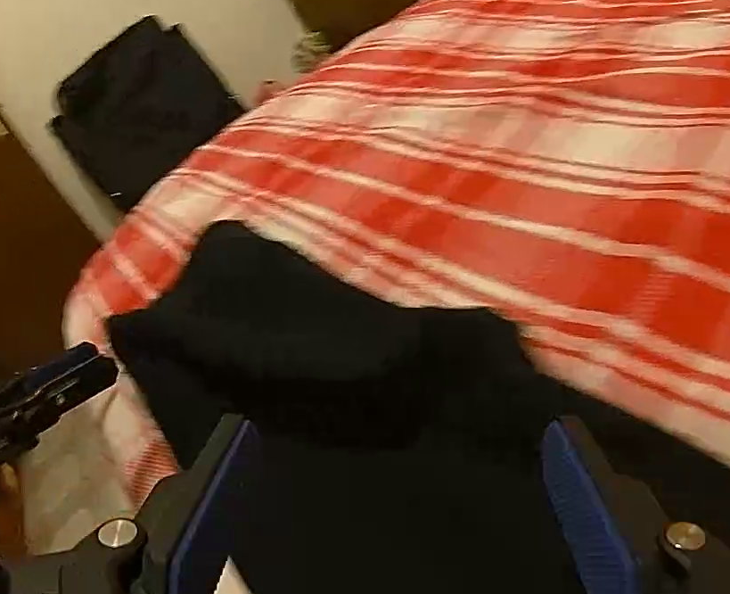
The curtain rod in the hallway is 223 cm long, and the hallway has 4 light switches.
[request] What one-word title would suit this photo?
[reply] Bedroom
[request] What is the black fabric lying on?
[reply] The black fabric is lying on the red and white plaid bedding.
[request] Figure out whether the surface at (719,290) or the surface at (107,495) is nearer the camera.
[reply] The surface at (719,290).
[request] Tell me the distance from the camera to the surface at (450,118).
[reply] 38.2 cm.
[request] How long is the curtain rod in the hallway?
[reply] 223 cm
[request] What depth does the camera see the surface at (41,193) at?
[reply] 164.4 cm.
[request] What's the range from the camera to the point located at (392,380)?
[reply] 20.3 cm.
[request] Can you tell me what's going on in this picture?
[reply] A gripper with blue-lined jaws is at a piece of black fabric lying on a bed with a red and white plaid cover, with another dark item in the background.
